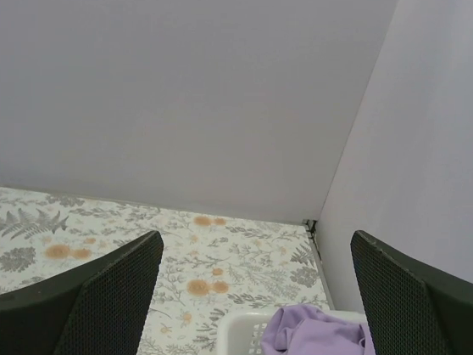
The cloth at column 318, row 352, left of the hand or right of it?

From what I can see, right.

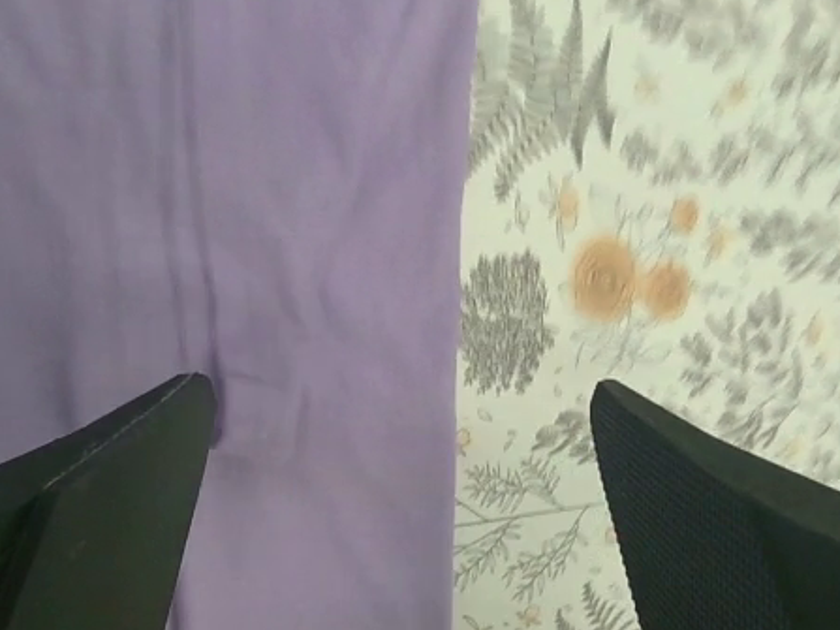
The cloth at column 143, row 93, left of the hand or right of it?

From what I can see, left.

